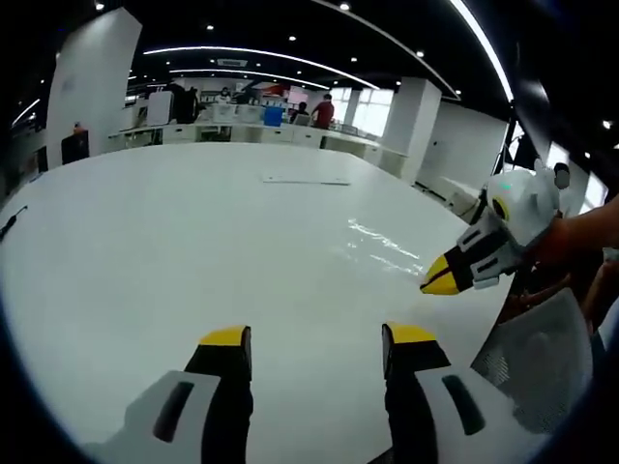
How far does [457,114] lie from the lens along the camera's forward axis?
3.360 metres

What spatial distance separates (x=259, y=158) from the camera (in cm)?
75.0

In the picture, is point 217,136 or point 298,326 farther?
point 217,136

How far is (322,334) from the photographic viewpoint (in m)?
0.200

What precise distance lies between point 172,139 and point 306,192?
2.019 metres

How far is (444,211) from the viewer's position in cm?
74.2

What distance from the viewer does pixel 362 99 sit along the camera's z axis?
5.113 meters

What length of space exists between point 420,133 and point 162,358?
467.7 cm

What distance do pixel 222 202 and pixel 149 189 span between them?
220 millimetres

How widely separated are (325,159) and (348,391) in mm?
950

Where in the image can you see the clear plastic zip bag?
(388, 246)

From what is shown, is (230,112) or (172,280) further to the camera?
(230,112)

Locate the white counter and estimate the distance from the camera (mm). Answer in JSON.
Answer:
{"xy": [193, 251], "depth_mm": 257}

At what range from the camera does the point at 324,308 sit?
232mm

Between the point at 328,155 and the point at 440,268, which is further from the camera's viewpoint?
the point at 328,155

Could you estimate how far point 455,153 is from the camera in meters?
3.658

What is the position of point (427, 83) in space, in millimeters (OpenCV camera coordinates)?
(2323, -3072, 2866)

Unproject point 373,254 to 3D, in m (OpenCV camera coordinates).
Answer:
(0.106, 0.038, 0.352)

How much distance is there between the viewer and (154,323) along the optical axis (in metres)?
0.150
